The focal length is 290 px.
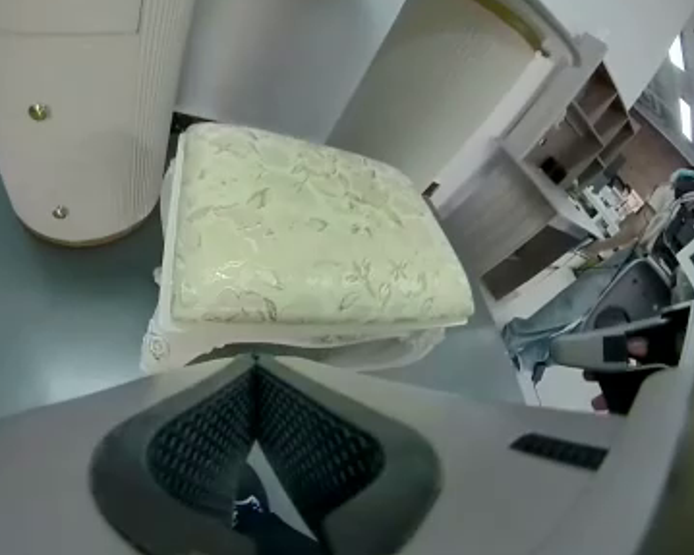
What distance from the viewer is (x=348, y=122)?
2.102 ft

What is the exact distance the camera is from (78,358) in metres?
0.398

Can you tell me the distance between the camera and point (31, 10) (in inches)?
3.87

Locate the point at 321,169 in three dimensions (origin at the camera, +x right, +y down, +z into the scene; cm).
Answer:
(-2.6, -12.8, 33.3)

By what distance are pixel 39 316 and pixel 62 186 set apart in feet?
0.942

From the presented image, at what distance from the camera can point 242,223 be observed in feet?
0.780

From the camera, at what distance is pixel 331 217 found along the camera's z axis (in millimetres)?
299

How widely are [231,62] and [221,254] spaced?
2.465ft

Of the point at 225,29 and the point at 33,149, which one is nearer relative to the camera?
the point at 33,149

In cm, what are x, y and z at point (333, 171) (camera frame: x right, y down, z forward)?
(-1.2, -12.7, 34.1)

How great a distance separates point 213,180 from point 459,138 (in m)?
0.517

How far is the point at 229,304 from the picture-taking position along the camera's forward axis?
206 millimetres

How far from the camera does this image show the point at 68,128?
0.770 feet

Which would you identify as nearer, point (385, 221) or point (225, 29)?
point (385, 221)

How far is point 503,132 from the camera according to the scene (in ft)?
3.945

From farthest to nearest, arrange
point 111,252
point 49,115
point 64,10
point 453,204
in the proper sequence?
1. point 453,204
2. point 111,252
3. point 49,115
4. point 64,10

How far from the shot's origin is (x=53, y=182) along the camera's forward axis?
11.36 inches

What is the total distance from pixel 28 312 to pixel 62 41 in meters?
0.521

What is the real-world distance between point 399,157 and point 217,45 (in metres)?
0.580

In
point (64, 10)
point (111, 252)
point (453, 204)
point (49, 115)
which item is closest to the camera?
point (64, 10)

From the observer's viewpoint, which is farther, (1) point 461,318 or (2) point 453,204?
(2) point 453,204

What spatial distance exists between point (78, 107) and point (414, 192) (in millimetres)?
484

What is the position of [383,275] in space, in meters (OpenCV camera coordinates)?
(0.036, -0.002, 0.298)
